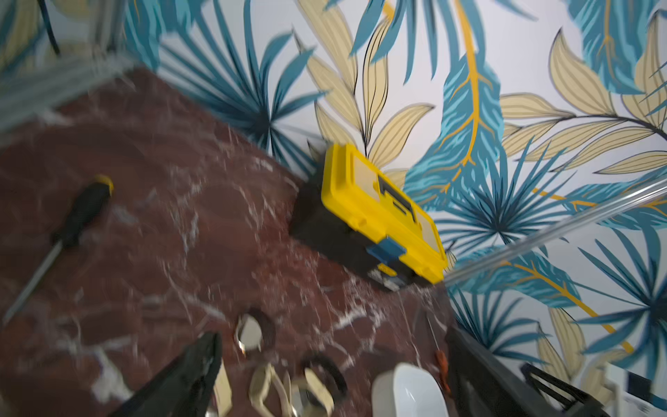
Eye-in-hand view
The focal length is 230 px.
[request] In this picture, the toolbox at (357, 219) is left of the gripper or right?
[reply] Right.
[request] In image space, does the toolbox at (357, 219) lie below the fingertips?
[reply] No.
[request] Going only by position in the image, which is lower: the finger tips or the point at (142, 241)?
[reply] The finger tips.
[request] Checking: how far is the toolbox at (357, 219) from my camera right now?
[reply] 430 mm.
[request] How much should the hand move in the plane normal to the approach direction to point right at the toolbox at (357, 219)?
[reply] Right by 46 mm and down by 124 mm.
